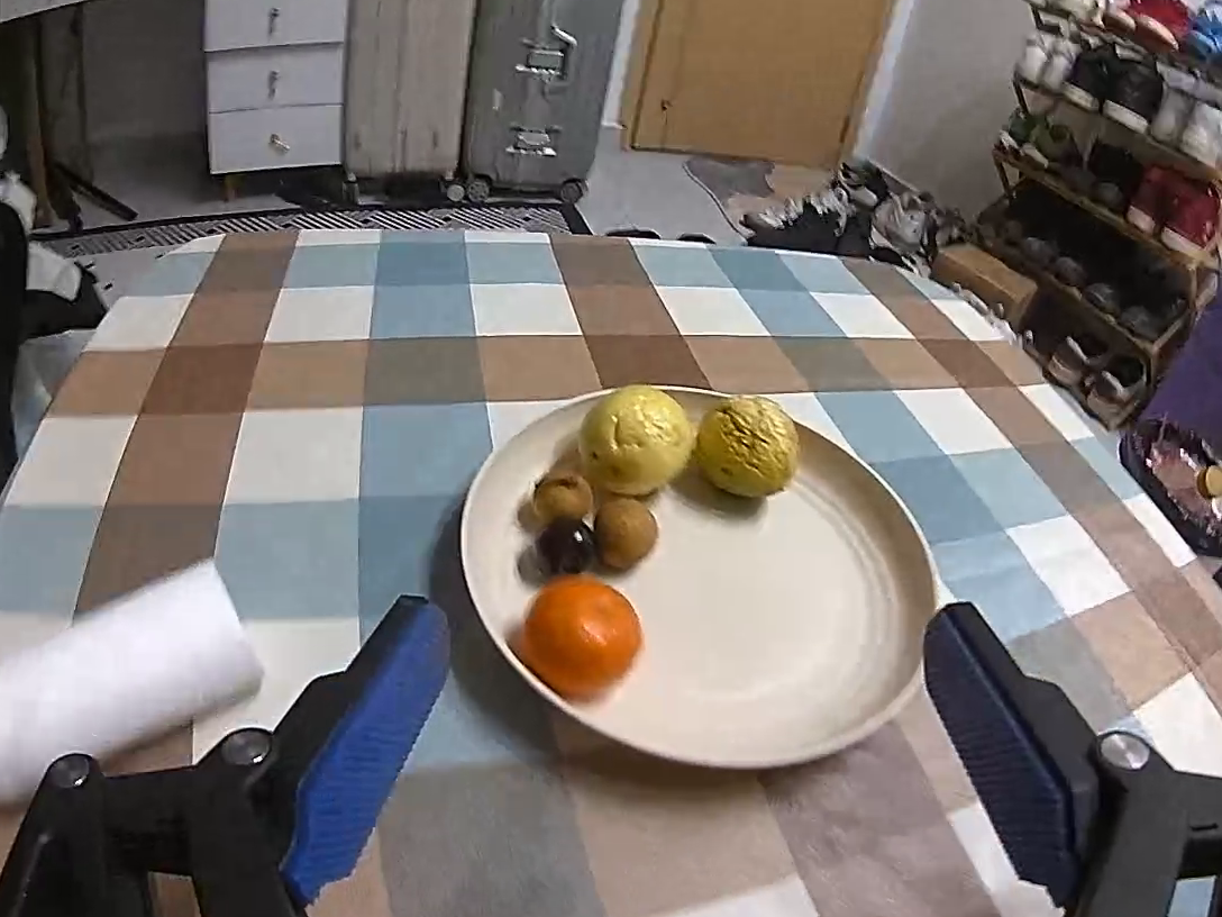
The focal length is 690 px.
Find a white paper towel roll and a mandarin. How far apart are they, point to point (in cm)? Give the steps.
White paper towel roll: pixel (163, 656), depth ≈ 18.8 cm
Mandarin: pixel (581, 632), depth ≈ 25.2 cm
Gap in the image plane ≈ 15.2 cm
Depth gap = 25.2 − 18.8 = 6.4 cm
Straight-line distance = √(gap in the image plane² + depth gap²) = √(15.2² + 6.4²) = 16.5 cm
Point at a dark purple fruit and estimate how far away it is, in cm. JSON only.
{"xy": [568, 545], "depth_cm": 30.2}
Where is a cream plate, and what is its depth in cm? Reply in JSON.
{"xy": [787, 611], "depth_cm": 32.7}
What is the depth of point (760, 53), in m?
2.760
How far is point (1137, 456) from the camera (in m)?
0.963
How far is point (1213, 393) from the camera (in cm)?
129.9
